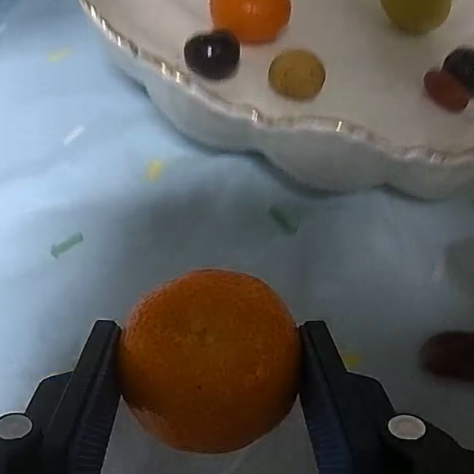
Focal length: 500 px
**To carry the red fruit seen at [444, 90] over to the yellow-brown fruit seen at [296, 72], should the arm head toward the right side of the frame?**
no

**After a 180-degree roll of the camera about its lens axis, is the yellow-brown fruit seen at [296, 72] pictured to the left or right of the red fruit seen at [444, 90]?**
right

